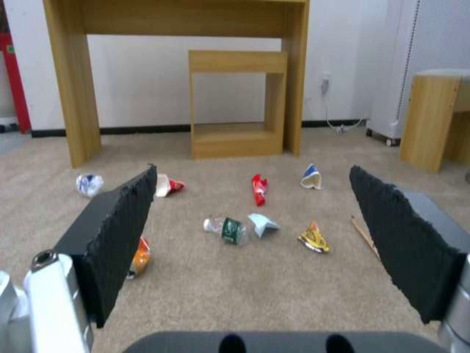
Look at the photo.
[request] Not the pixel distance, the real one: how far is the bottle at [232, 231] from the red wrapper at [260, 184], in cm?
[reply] approx. 36.2 cm
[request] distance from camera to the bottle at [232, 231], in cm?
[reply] approx. 78.3 cm
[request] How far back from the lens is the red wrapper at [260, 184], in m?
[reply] approx. 1.104 m
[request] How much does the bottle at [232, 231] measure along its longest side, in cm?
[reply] approx. 16.7 cm
